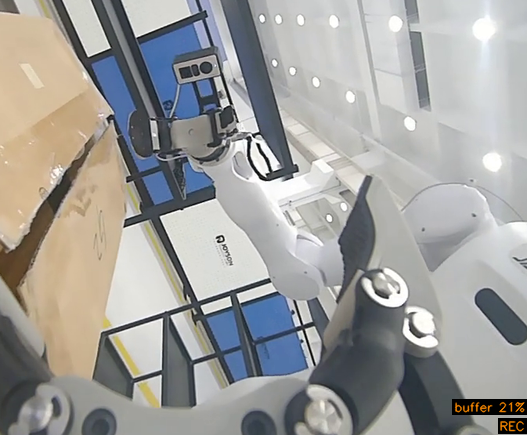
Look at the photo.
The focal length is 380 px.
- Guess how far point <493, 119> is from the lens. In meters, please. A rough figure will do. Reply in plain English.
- Around 4.8 m.
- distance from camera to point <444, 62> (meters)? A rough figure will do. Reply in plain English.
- 4.9 m.
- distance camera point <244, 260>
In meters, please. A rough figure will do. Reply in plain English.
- I'd say 3.9 m.
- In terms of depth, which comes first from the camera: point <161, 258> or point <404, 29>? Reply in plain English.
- That's point <161, 258>.
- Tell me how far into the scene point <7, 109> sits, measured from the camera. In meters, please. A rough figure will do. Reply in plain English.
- I'd estimate 0.2 m.
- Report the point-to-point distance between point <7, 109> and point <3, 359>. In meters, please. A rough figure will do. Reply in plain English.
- Close to 0.2 m.
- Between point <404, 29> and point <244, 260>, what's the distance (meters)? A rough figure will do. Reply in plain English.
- About 3.7 m apart.
